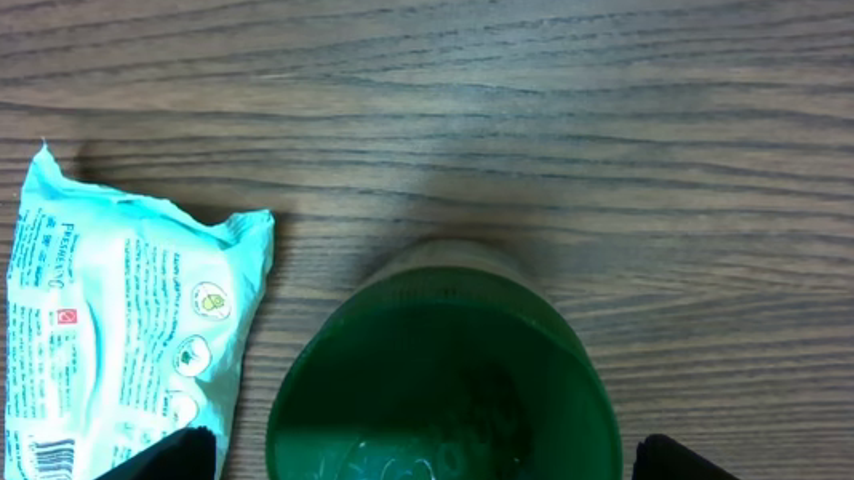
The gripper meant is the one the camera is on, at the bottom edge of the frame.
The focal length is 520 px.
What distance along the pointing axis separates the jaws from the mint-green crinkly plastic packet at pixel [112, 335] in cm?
Around 6.7 cm to go.
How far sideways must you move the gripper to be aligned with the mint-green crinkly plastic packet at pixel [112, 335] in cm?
Best guess: 10.0 cm left.
